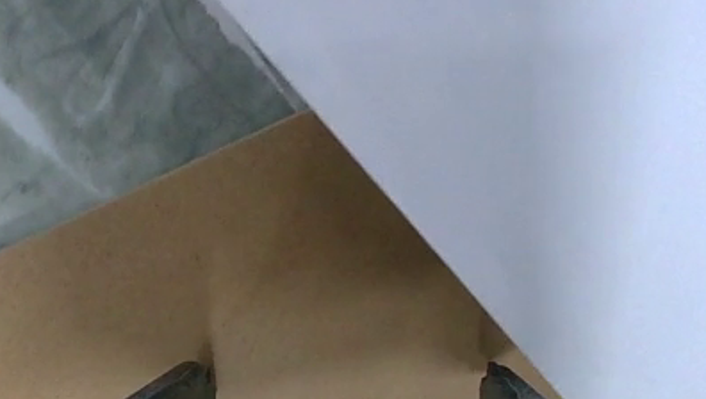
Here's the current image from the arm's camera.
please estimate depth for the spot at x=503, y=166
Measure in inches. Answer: 5.5
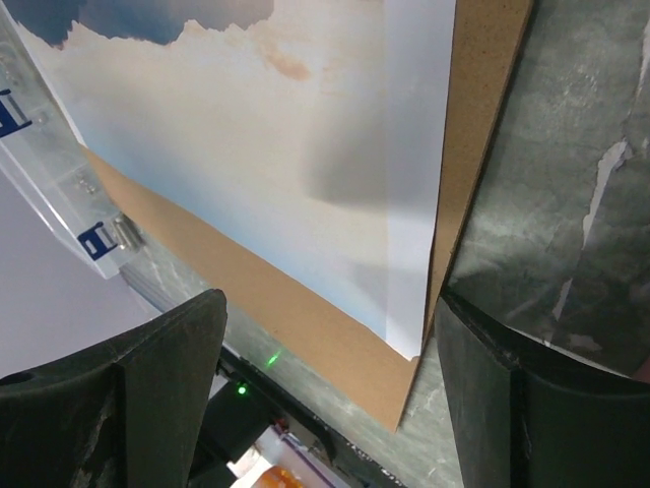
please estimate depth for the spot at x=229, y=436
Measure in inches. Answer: 16.4
